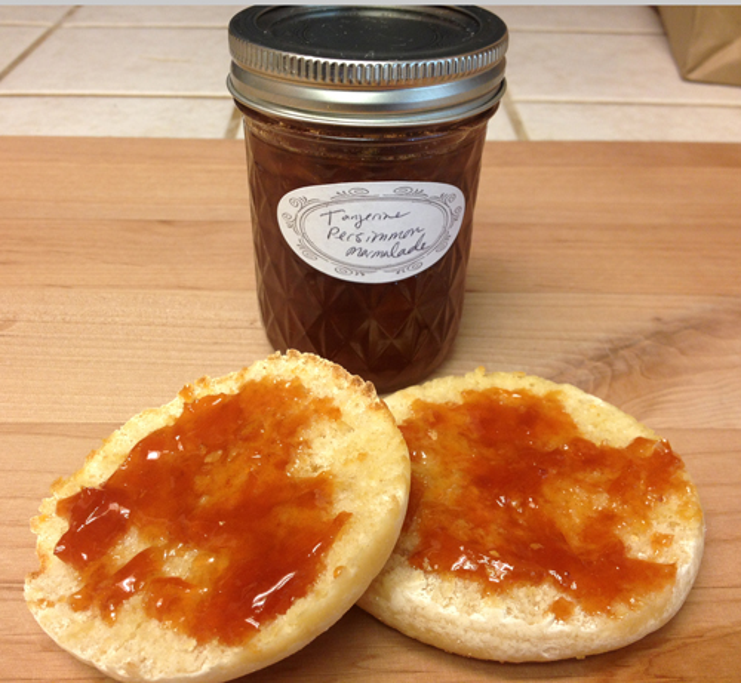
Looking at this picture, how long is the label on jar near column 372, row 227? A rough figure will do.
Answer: ~2 inches
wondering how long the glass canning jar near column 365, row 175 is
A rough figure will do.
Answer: ~4 inches
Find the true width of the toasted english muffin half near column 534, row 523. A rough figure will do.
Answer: ~3 inches
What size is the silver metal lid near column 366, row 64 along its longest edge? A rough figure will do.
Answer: ~3 inches
